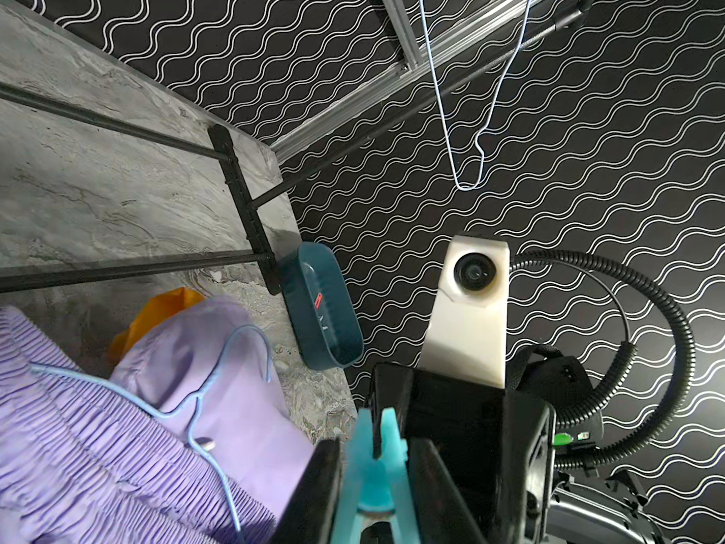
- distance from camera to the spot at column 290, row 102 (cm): 78.3
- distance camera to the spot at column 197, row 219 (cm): 54.4
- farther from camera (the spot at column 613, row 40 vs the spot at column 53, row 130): spot at column 613, row 40
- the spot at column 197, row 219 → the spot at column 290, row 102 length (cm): 38.5
